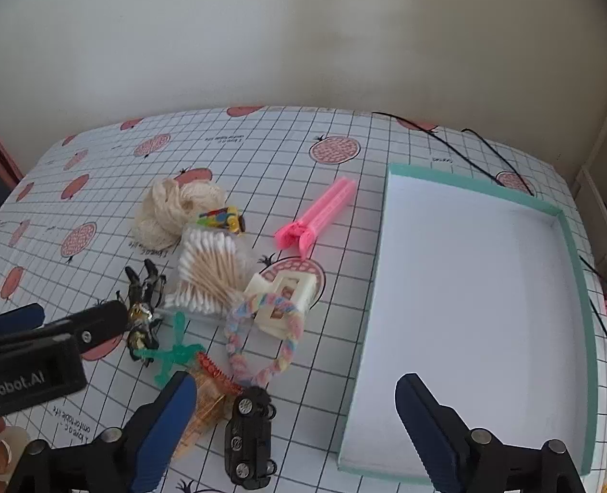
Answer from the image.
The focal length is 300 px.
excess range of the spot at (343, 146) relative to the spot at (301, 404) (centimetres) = 19
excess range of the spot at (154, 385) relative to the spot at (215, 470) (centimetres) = 4
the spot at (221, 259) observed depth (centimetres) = 24
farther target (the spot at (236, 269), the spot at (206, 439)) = spot at (236, 269)
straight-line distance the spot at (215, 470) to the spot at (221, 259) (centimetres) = 17
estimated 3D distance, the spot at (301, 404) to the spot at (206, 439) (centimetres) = 8
